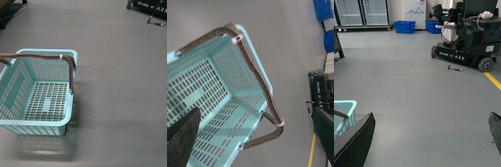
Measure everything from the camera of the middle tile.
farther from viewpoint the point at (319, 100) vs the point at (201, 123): the point at (319, 100)
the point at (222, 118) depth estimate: 50.6cm
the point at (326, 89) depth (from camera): 142.7cm
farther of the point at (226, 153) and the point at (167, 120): the point at (167, 120)
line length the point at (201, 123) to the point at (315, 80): 131.7cm
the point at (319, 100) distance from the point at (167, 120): 138.6cm
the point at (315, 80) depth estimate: 148.2cm
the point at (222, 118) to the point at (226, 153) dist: 17.1cm
